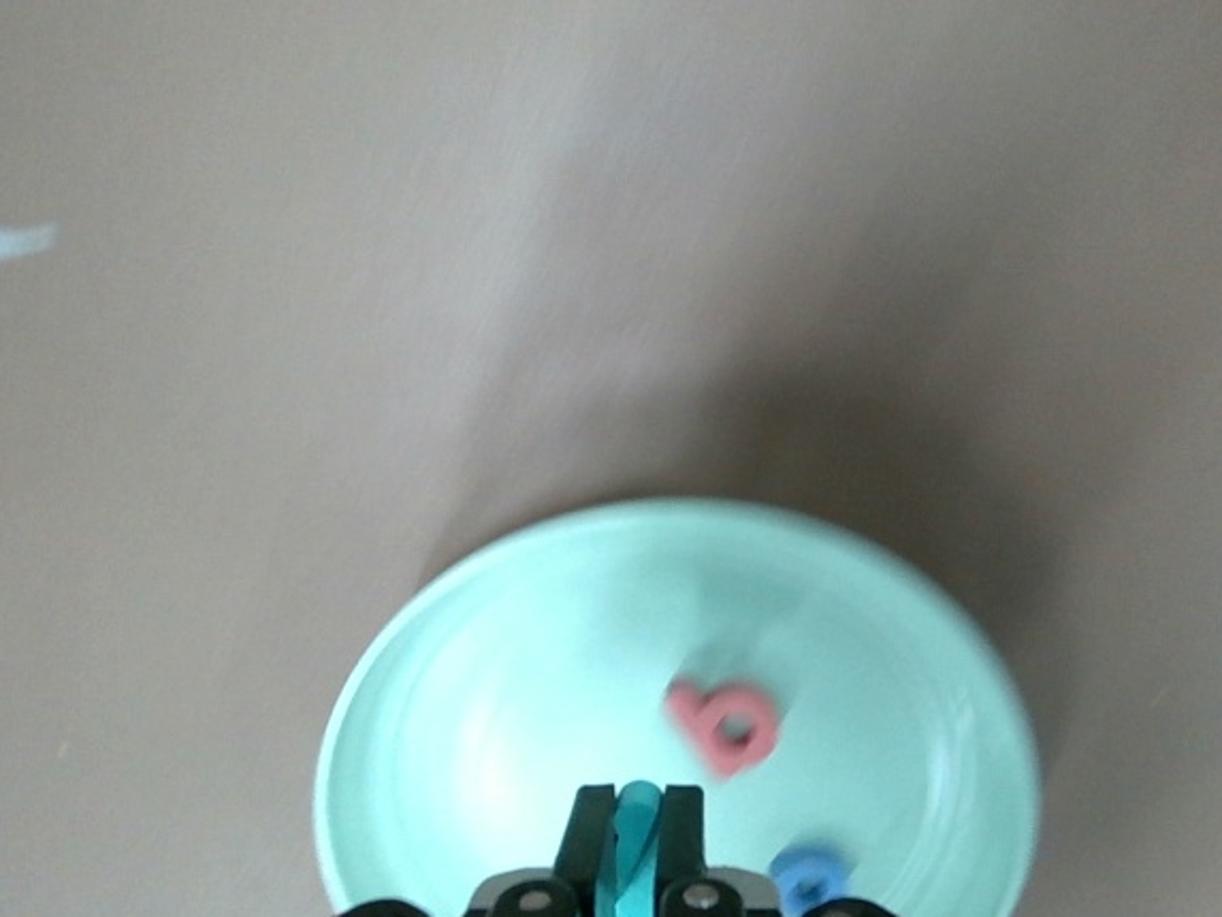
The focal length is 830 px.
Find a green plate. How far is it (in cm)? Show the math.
Location: (508, 692)
Endpoints: (340, 697), (1030, 741)
Size in pixels = sqrt((1030 - 340)^2 + (741 - 697)^2) = 691 px
True size ≈ 18.1 cm
Distance from the camera = focal length * true size / size in pixels = 830 * 18.1 / 691 = 21.7 cm
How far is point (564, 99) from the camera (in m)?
0.19
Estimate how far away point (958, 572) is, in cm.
23.1
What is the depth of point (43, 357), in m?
0.21
